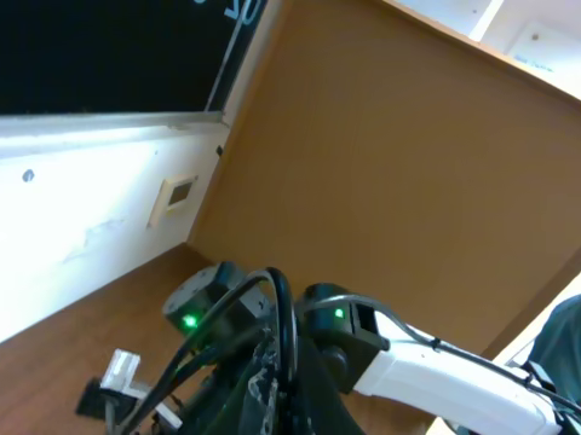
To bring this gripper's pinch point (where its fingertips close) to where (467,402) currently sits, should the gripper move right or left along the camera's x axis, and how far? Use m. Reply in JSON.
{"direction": "right", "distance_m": 0.152}

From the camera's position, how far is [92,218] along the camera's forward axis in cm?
70.8

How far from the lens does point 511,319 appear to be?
2.967 ft

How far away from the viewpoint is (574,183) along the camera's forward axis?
798 mm

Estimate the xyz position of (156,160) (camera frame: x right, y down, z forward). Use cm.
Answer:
(-26.9, -11.6, 79.3)

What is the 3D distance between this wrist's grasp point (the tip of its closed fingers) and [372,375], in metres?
0.251

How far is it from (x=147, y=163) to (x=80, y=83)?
199 mm

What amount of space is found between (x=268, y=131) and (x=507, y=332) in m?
0.762

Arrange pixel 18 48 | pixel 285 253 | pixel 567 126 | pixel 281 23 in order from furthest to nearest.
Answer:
pixel 285 253, pixel 281 23, pixel 567 126, pixel 18 48

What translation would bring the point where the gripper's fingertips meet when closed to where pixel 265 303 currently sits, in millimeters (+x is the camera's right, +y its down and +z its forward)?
(-22, 43, 256)

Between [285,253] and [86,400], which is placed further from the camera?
[285,253]

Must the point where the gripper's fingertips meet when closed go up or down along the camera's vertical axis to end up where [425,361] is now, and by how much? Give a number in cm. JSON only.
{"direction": "down", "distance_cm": 8.5}

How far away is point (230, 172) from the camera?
3.560 ft

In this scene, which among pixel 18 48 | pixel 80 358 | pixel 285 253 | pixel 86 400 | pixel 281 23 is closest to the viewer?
pixel 86 400

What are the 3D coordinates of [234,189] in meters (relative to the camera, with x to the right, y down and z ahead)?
(-0.155, -0.079, 1.093)

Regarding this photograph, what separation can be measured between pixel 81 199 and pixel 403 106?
2.236 feet

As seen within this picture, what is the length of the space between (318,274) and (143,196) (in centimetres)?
49.1

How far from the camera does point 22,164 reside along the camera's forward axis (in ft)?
1.682

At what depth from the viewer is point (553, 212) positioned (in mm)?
825

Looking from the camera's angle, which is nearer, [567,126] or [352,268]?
[567,126]

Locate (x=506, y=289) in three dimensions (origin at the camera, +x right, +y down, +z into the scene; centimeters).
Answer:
(49.9, 16.6, 89.7)

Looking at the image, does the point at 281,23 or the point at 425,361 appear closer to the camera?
the point at 425,361

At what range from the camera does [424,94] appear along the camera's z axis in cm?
86.1

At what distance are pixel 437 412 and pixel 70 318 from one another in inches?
27.83

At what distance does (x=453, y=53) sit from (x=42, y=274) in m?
0.898

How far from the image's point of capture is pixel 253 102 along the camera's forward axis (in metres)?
1.019

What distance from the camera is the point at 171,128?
0.796 m
